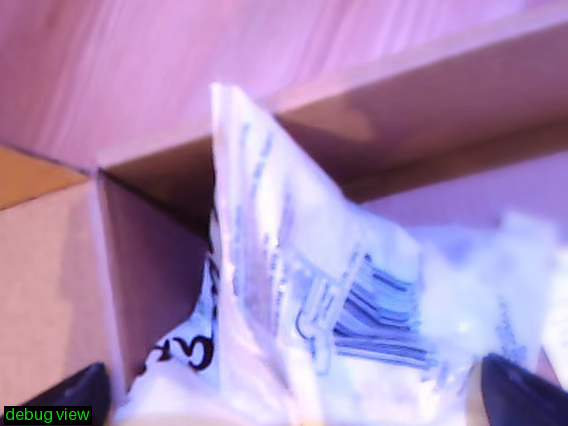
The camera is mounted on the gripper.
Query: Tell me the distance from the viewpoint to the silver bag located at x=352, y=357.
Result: The silver bag located at x=352, y=357 sits about 12.8 centimeters away.
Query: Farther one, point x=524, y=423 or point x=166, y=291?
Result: My answer is point x=166, y=291.
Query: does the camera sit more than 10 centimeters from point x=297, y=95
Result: yep
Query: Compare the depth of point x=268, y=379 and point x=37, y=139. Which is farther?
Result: That would be point x=37, y=139.
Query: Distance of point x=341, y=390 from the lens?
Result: About 12.2 centimeters from the camera.
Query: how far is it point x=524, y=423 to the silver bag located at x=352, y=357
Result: The distance is about 3.4 centimeters.
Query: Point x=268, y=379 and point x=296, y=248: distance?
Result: ~2.7 centimeters
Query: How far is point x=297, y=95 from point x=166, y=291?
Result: 7.2 centimeters or so.
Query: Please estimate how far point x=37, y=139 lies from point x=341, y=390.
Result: Straight line: 15.8 centimeters.
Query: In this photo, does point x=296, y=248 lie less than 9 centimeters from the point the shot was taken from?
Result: nope
